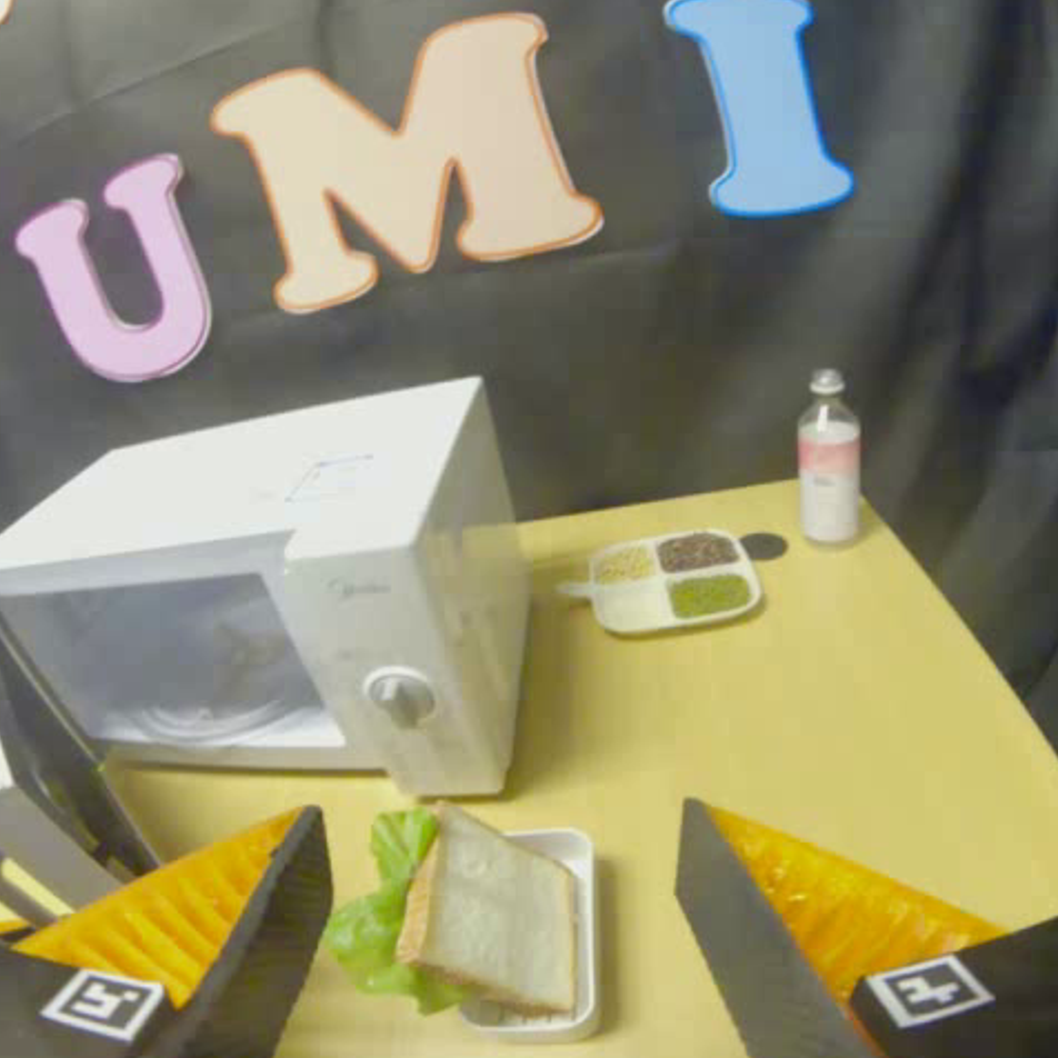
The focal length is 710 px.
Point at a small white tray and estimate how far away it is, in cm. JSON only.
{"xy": [632, 601], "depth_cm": 65.4}
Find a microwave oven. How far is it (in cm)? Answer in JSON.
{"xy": [345, 585], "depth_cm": 38.7}
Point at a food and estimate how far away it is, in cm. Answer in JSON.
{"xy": [492, 896], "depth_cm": 30.9}
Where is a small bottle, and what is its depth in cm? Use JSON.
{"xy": [827, 434], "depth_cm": 61.2}
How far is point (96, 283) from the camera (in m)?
0.738
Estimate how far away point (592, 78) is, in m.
0.579
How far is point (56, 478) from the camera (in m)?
0.900
